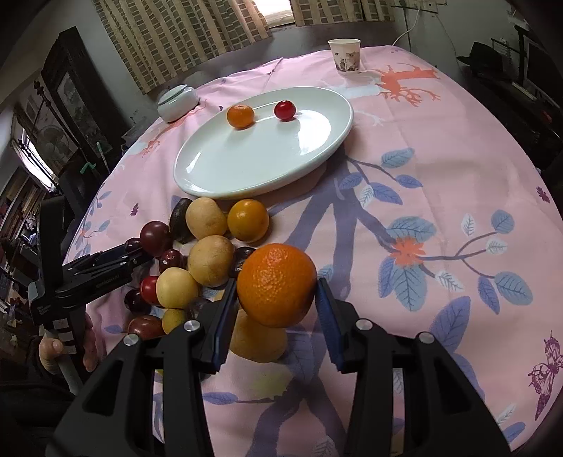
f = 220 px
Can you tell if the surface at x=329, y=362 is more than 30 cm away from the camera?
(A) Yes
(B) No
B
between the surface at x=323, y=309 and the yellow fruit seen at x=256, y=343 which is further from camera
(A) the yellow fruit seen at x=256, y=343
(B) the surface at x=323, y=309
A
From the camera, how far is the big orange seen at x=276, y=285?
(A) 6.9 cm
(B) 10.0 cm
B
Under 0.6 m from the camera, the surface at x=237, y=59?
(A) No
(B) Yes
A
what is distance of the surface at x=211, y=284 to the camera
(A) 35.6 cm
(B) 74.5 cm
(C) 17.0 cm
C
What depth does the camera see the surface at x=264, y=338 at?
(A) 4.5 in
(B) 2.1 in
A
